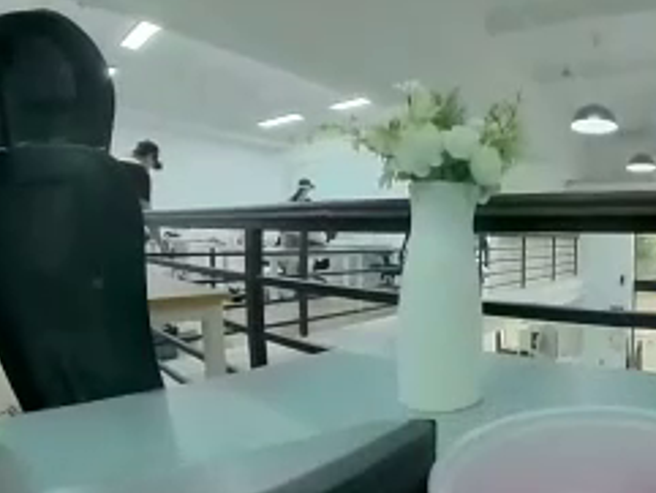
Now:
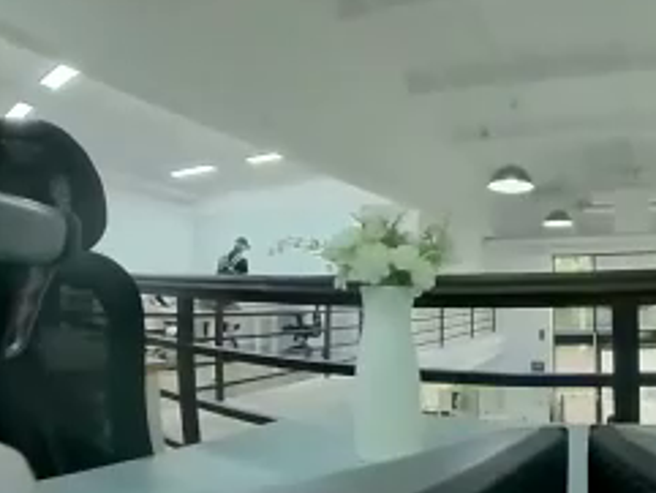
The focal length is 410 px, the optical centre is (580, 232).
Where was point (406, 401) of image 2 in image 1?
[464, 334]
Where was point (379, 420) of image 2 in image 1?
[427, 355]
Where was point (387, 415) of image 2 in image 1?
[438, 349]
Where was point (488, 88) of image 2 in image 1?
[569, 24]
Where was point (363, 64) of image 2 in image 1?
[440, 4]
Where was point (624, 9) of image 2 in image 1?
out of view
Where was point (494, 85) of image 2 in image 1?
[575, 21]
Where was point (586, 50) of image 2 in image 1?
out of view
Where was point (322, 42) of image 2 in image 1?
out of view
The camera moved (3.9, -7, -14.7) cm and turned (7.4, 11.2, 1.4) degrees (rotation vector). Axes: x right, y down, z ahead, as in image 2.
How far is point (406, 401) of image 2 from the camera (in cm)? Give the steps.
In image 1: (464, 334)
Lens distortion: too large to triangulate
Depth ≈ 52.1 cm
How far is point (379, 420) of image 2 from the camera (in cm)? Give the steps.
In image 1: (427, 355)
Lens distortion: too large to triangulate
Depth ≈ 49.8 cm
